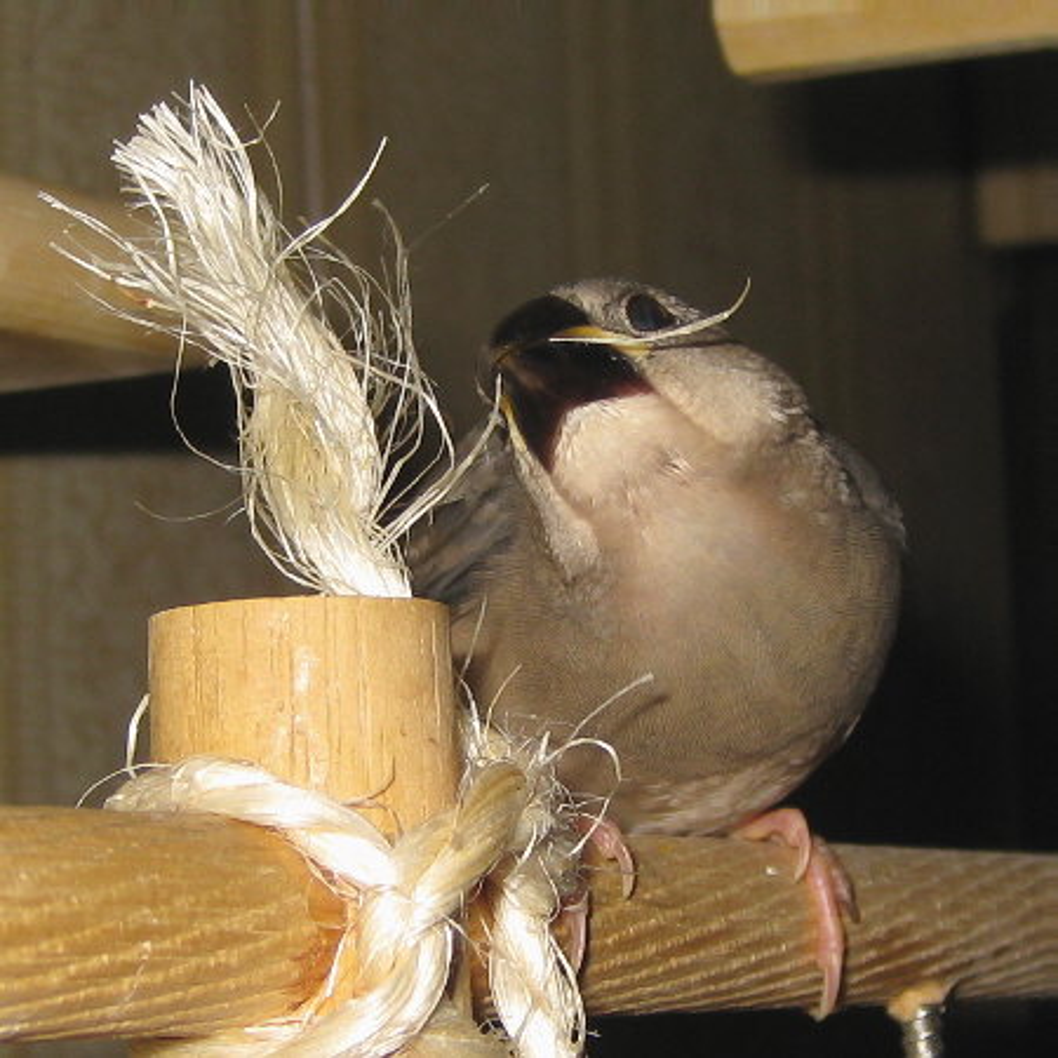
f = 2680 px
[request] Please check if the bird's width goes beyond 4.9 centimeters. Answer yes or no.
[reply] No.
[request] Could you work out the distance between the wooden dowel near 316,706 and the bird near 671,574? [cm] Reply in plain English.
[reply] Roughly 6.9 centimeters in a straight line.
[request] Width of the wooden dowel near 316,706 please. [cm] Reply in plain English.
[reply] Around 1.9 centimeters across.
